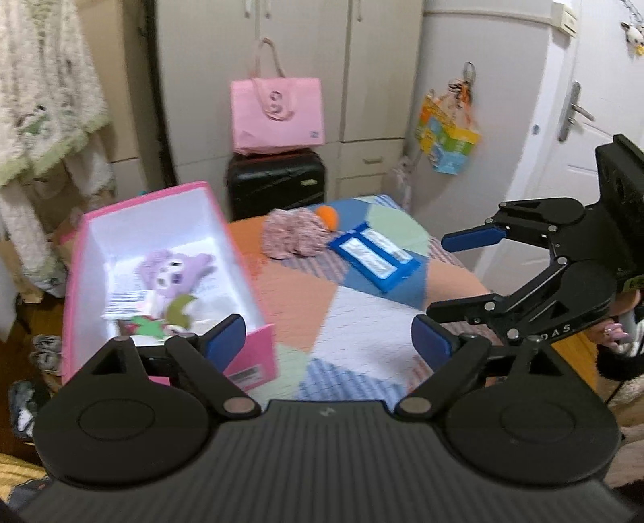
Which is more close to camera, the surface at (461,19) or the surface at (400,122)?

surface at (461,19)

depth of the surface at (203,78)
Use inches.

34.1

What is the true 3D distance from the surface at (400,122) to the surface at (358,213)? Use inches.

36.3

